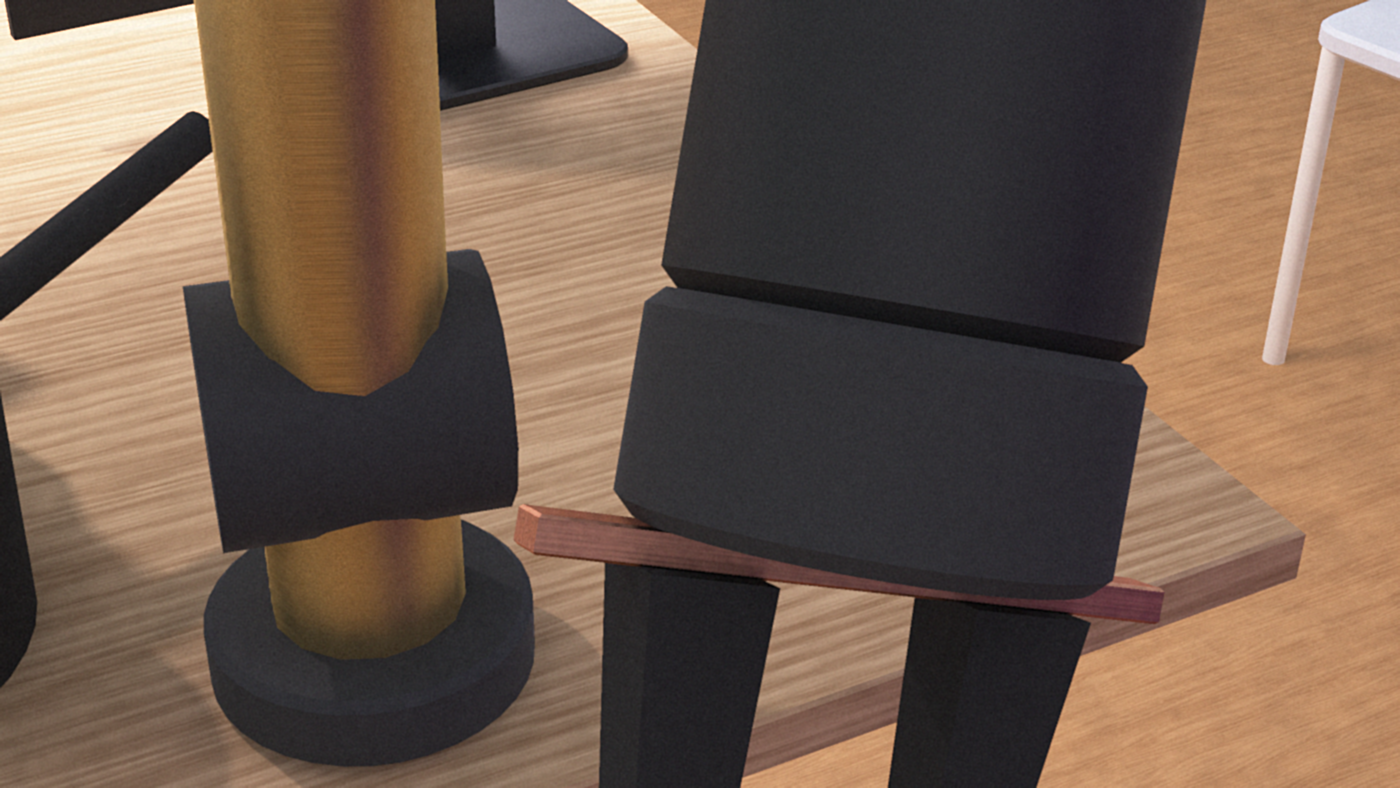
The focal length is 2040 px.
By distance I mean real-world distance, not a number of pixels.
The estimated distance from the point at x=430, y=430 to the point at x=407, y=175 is 0.103 m.
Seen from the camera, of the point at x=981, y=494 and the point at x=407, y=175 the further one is the point at x=407, y=175.
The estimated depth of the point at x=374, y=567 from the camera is 0.792 m.
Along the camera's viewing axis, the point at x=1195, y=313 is 2.724 m out.
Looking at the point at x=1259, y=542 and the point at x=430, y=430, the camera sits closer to the point at x=430, y=430.
